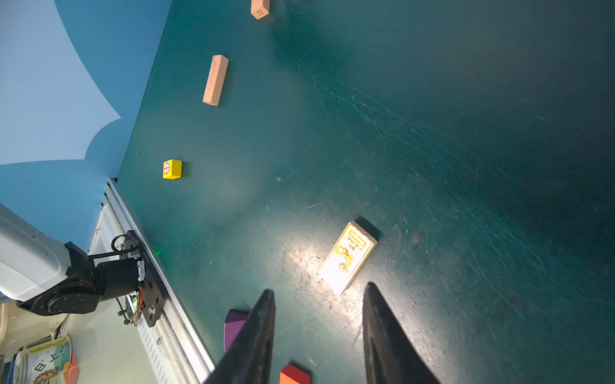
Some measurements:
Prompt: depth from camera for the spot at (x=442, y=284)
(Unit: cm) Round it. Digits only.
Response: 17

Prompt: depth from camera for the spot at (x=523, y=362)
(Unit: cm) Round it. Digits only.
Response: 15

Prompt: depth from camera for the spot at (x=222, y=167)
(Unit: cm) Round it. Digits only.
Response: 34

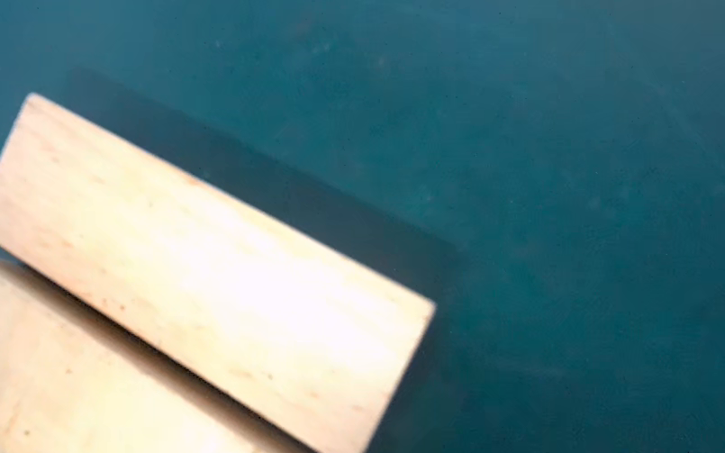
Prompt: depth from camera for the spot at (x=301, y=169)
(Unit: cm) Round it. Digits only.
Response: 11

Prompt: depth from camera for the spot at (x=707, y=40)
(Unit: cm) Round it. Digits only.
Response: 10

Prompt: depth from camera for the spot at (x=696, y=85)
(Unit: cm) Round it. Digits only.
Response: 10

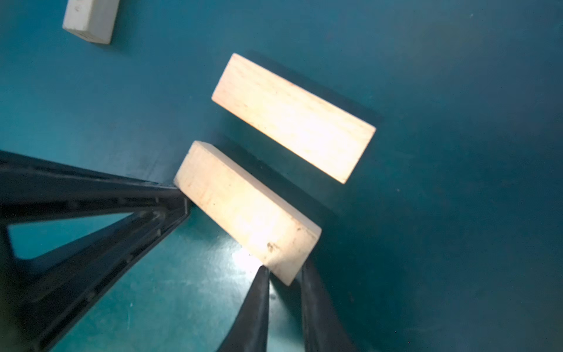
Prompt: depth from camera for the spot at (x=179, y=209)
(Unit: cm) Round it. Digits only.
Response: 10

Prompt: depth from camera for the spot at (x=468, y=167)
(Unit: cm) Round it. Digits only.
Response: 8

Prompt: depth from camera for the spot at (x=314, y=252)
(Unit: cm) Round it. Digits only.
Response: 10

